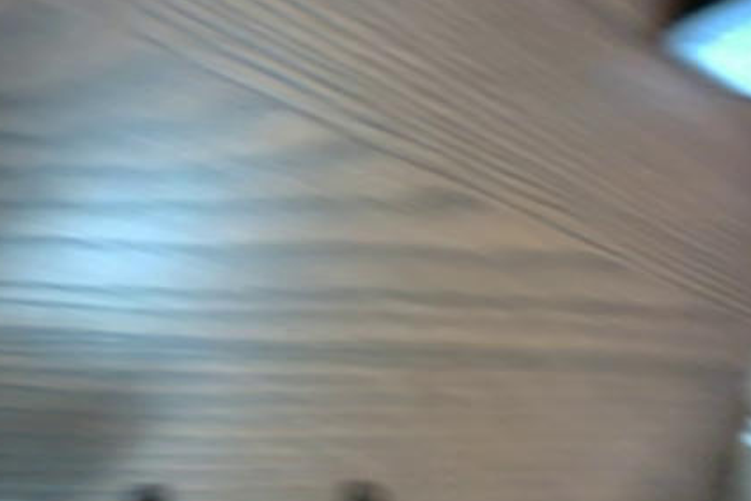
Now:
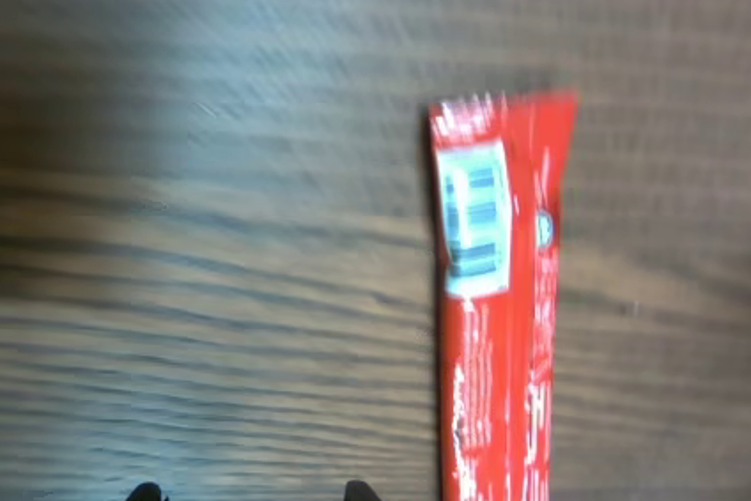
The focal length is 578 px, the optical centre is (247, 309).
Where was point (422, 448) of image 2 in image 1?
out of view
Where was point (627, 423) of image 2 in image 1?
out of view
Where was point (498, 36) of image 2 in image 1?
[477, 423]
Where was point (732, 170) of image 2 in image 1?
[595, 489]
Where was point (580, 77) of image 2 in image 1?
[518, 442]
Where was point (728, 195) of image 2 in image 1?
out of view
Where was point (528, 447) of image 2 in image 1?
out of view
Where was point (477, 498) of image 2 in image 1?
out of view
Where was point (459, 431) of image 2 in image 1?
out of view
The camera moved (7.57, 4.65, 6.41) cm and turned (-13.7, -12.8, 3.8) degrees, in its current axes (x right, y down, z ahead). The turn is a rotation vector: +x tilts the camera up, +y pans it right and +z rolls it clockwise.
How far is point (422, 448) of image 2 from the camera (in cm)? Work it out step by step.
In image 1: out of view, so can't triangulate
Depth: about 15.5 cm
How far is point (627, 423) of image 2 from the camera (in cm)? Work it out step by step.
In image 1: out of view, so can't triangulate
Depth: about 17.0 cm
